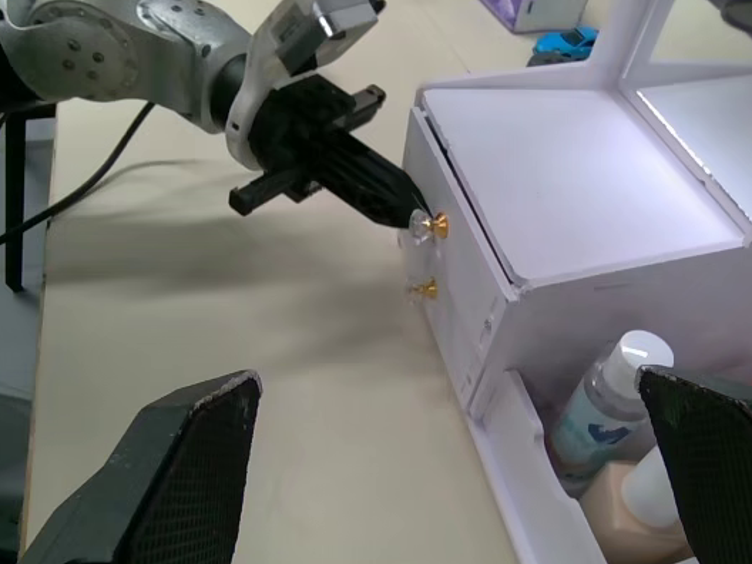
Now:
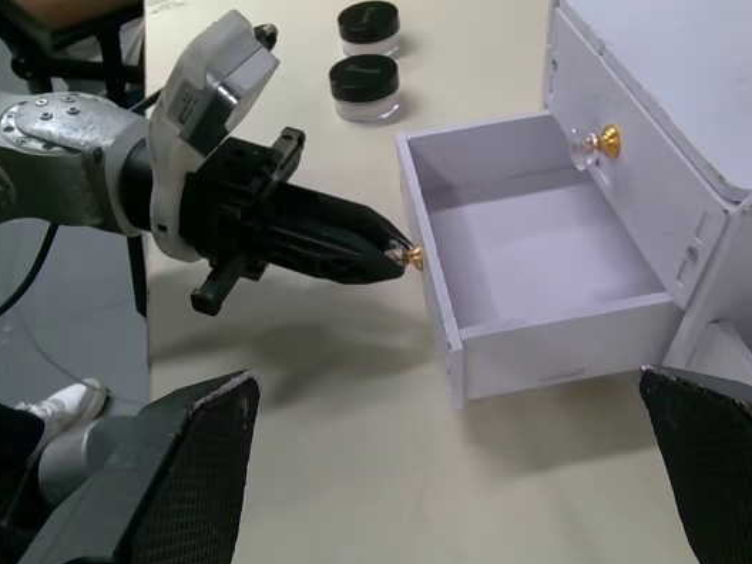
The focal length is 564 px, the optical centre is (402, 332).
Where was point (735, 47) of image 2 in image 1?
[544, 165]
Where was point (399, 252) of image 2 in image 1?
moved
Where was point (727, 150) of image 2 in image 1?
[518, 247]
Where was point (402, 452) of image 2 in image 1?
[256, 452]
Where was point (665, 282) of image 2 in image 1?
[476, 335]
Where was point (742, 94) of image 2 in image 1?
[539, 204]
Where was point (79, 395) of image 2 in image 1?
out of view
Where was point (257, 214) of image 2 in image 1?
moved
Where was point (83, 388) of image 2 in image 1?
out of view
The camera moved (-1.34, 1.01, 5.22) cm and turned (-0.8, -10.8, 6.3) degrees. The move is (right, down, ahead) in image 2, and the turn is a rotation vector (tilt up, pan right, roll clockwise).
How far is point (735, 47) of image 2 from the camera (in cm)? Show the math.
Same point in image 1: (544, 165)
Lens distortion: small
Corrected for the turn = (544, 165) rotated by (0.8, 10.8, -6.3) degrees = (643, 123)
Disparity in x = 643 - 735 = -92 px
Pixels from centre = 643 - 402 = 241 px
Depth = (focal length * move right - pixels from centre * move ahead) / disparity = (564 * (-1.34) - 241 * 5.22) / (-92) = (-755.76 - 1258.02) / (-92) = -2013.78 / (-92) = 21.9 cm
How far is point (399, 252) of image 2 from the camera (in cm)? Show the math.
Same point in image 1: it moved, so can't triangulate
Estimated depth ~ 27.5 cm
